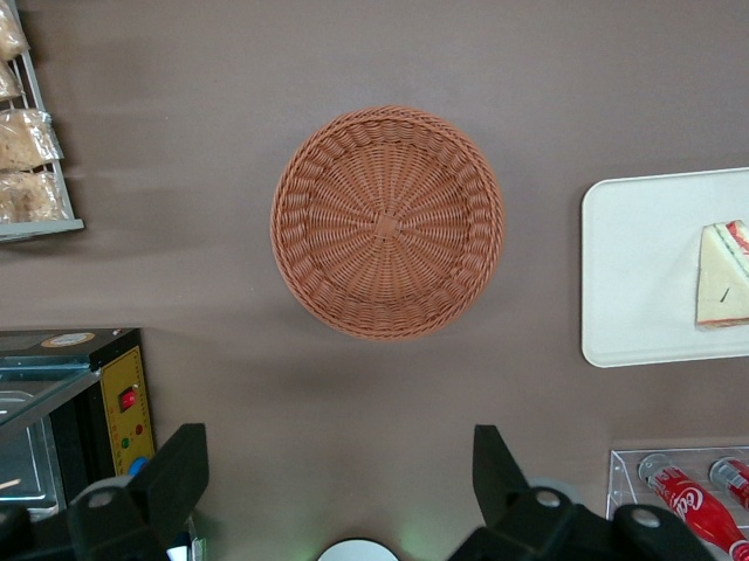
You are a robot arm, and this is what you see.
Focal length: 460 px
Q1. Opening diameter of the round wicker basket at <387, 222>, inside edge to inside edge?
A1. 0.276 m

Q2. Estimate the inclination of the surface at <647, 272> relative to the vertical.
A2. 90°

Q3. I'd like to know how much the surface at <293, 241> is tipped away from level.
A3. 53°

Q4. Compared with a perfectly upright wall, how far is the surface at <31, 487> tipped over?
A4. 89°

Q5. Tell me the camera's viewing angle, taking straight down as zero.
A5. 11°

